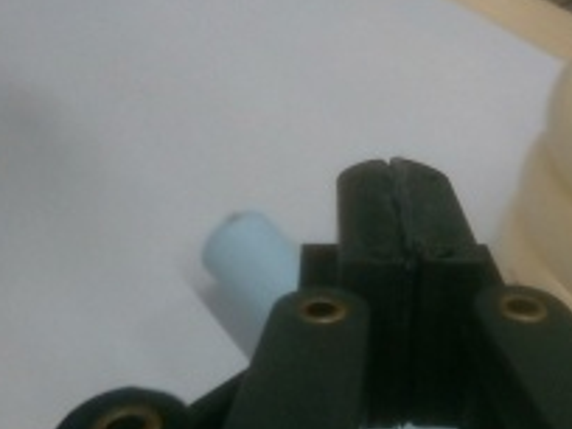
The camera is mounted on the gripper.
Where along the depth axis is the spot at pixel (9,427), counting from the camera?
8.3 in
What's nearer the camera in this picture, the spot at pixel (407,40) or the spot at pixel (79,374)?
the spot at pixel (79,374)
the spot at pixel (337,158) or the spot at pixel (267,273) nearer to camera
the spot at pixel (267,273)
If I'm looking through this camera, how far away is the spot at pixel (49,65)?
13.3 in
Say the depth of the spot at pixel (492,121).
12.7 in
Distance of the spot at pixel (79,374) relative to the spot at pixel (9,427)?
1.0 in
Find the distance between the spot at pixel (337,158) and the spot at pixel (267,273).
4.0 in
